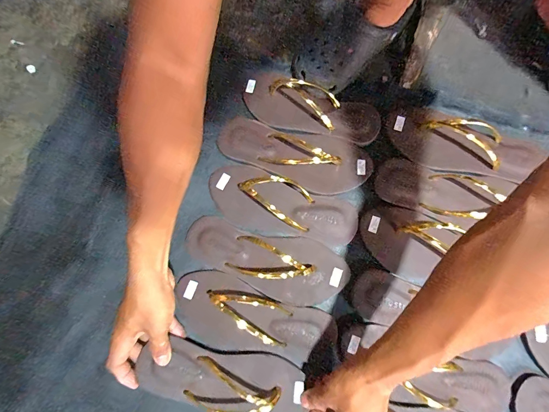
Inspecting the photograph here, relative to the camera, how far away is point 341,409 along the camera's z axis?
350mm

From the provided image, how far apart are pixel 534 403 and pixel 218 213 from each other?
1.678 feet

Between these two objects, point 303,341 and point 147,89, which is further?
point 303,341

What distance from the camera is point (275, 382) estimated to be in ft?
1.413

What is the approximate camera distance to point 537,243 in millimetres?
215

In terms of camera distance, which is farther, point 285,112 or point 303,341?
point 285,112

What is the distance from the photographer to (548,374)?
430 millimetres

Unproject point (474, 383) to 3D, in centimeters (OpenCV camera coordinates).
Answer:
(27.2, 24.3, 43.0)

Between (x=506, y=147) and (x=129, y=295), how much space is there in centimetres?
59.1

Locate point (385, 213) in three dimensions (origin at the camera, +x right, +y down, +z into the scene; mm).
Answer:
(164, 11, 466)

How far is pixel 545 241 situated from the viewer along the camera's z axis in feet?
0.693

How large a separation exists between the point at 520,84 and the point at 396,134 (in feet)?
0.748

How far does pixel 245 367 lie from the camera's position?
43.3 centimetres

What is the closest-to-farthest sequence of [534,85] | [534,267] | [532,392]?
[534,267], [532,392], [534,85]

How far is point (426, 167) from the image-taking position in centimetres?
47.7

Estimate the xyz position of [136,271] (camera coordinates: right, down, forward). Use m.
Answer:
(-0.157, 0.074, 0.360)

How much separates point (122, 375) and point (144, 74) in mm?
360

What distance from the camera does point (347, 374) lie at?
34.4 cm

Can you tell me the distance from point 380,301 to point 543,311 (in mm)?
243

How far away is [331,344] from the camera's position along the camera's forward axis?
439mm

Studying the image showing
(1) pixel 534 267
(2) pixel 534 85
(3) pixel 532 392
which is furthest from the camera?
(2) pixel 534 85

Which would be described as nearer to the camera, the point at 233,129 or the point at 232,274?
the point at 232,274

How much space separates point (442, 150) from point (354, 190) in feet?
0.477
